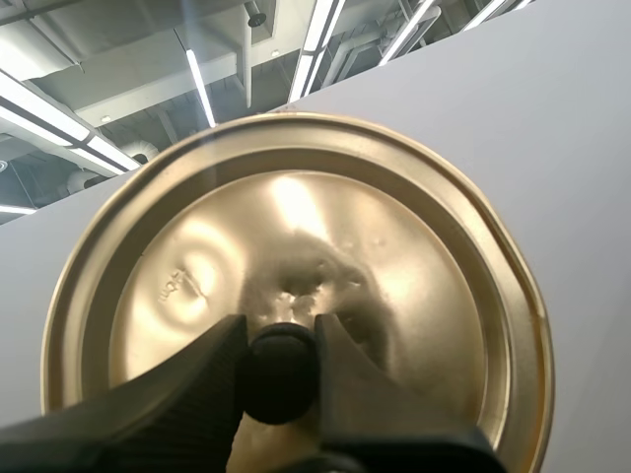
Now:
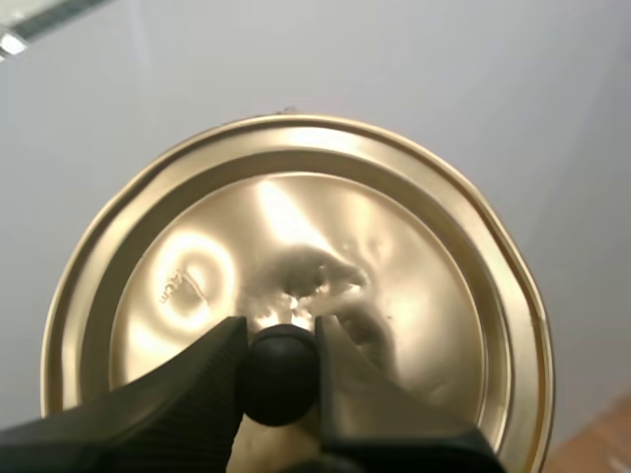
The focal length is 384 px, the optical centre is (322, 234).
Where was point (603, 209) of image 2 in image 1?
out of view
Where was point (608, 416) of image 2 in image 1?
out of view
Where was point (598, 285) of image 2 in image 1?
out of view
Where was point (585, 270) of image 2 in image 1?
out of view
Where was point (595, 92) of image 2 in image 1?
out of view
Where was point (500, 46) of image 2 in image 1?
[551, 199]
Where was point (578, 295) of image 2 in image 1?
out of view
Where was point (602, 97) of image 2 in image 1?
out of view
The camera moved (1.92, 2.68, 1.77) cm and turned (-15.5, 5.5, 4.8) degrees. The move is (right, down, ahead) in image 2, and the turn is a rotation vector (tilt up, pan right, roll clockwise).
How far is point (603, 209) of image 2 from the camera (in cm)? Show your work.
In image 1: out of view, so can't triangulate
Depth by eye: about 52.3 cm
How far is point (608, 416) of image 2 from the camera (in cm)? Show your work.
In image 1: out of view, so can't triangulate
Depth by eye: about 58.1 cm
